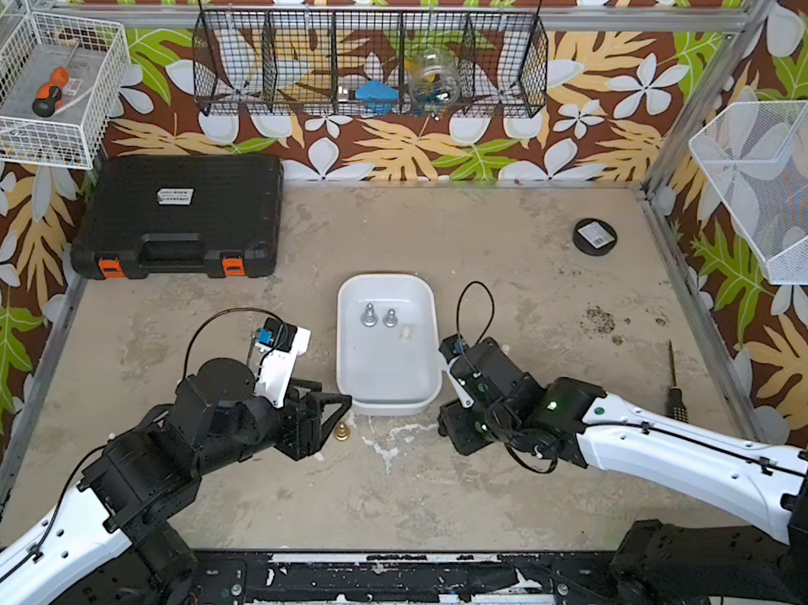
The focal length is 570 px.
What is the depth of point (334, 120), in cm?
114.8
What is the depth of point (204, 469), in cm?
56.7
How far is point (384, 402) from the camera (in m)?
0.859
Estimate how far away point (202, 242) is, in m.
1.040
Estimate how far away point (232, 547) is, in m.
0.789
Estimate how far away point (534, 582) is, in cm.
76.9
